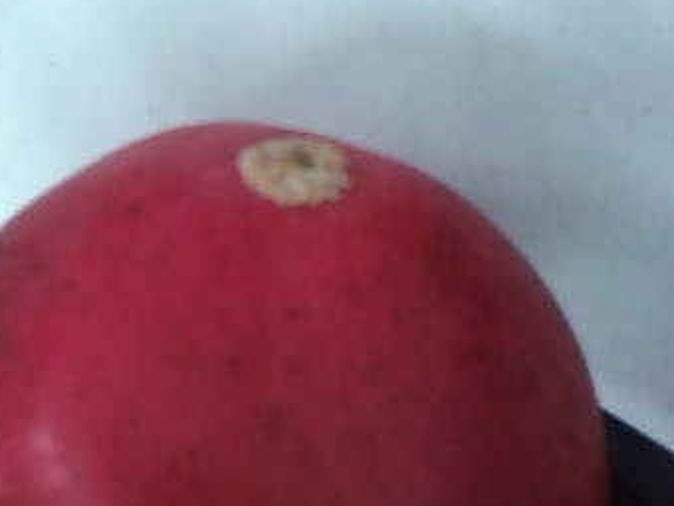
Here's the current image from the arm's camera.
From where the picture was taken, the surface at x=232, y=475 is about 70 mm away.
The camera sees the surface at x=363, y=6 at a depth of 138 mm.
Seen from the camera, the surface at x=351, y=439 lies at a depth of 73 mm.
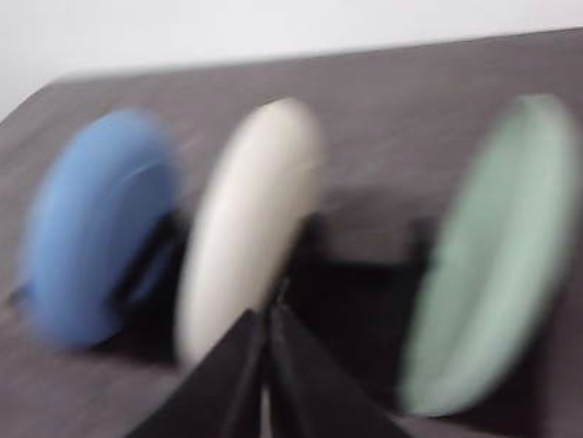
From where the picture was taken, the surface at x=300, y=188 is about 459 mm away.
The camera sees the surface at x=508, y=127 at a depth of 442 mm.
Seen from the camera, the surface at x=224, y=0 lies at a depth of 859 mm.
